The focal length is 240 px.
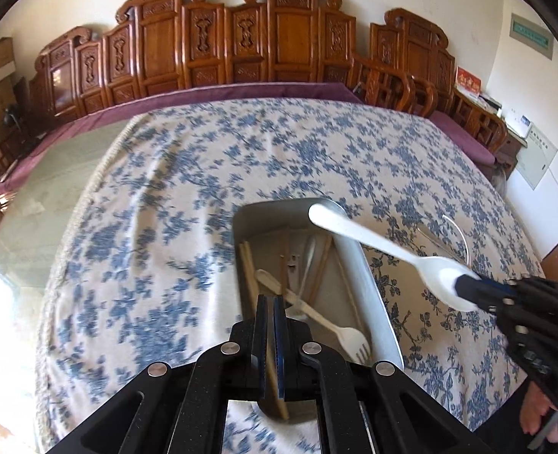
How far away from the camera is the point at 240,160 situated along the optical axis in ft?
1.279

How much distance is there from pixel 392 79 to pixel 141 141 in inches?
38.47

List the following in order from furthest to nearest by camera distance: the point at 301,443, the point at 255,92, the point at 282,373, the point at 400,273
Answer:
the point at 255,92, the point at 400,273, the point at 301,443, the point at 282,373

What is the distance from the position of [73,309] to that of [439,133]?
1.005 metres

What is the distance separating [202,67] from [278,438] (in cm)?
138.9

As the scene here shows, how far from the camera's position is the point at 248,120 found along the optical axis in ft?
1.625

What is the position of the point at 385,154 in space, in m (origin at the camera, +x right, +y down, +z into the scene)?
(0.225, -0.155, 0.446)

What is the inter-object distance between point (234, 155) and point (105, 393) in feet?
1.318

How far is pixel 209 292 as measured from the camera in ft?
0.773

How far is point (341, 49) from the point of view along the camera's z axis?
1.002 meters

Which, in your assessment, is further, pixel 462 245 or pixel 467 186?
pixel 467 186

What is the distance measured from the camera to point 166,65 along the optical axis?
0.927 metres

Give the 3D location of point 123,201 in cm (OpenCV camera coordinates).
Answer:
(-24.9, -4.6, 31.8)

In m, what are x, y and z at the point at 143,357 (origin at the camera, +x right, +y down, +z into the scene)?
(-0.137, 0.130, 0.181)

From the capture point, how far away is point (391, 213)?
33.3 cm

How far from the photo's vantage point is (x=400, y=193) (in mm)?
368

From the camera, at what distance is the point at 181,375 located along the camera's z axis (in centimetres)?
6.4

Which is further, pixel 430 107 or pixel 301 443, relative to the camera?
pixel 430 107

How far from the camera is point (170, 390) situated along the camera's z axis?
2.19 inches

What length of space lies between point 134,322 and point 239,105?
1.821ft

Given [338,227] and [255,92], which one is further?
[255,92]

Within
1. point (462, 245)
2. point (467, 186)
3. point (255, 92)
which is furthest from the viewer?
point (255, 92)

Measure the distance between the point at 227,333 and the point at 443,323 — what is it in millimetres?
258
